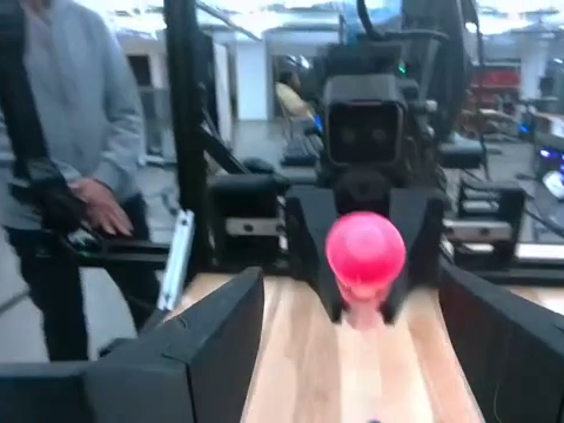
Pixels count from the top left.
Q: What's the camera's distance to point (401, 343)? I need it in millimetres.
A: 454 mm
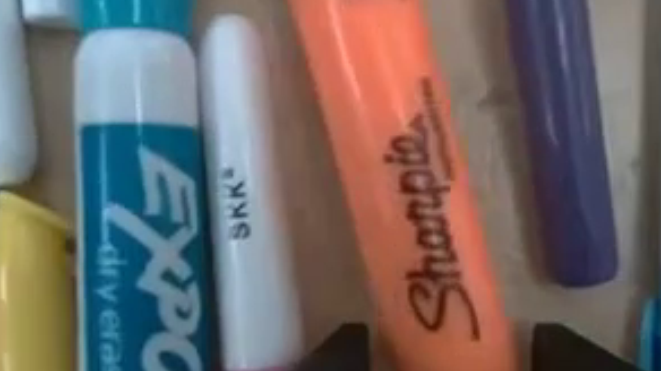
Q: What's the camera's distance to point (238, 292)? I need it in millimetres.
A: 103 mm
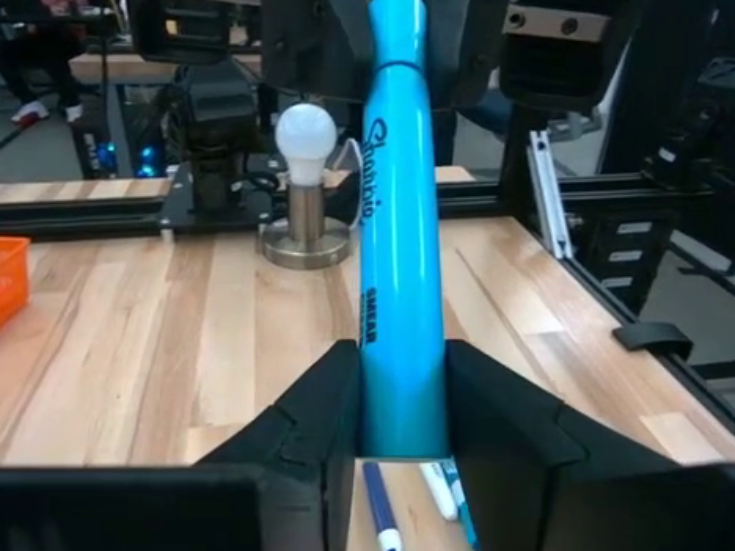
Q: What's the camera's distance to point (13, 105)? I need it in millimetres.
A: 4072 mm
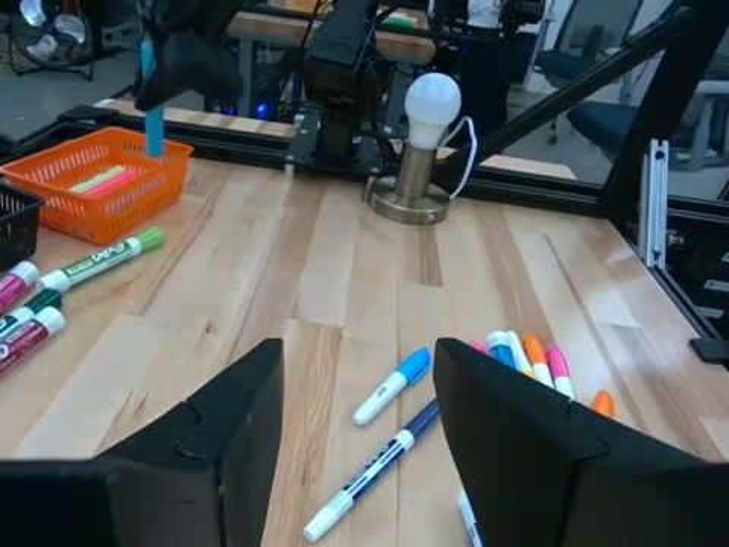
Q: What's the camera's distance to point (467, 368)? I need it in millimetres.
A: 92 mm
